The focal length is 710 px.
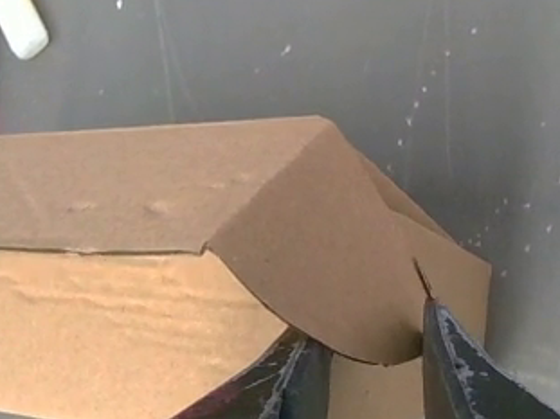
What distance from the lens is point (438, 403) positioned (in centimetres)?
10.9

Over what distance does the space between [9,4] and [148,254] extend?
36.9 centimetres

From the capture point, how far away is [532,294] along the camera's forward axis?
302 mm

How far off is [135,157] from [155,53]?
262 mm

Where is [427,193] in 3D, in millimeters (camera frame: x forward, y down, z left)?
(329, -8, -70)

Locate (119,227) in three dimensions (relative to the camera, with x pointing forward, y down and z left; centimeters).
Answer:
(13.3, 0.3, 2.8)

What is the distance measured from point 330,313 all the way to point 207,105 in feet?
0.89

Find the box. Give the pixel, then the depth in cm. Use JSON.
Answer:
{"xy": [53, 272], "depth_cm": 17.8}

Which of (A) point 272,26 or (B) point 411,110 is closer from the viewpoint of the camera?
(B) point 411,110

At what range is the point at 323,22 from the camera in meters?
0.36

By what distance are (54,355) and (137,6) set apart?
11.13 inches

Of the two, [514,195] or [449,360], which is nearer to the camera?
[449,360]

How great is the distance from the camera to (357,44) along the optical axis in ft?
1.16

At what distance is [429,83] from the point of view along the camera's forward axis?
1.095 feet

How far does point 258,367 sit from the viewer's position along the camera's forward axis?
4.28 inches

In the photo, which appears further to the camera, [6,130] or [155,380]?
[6,130]

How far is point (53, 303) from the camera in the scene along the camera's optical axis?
0.18m

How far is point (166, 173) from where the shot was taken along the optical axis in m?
0.15
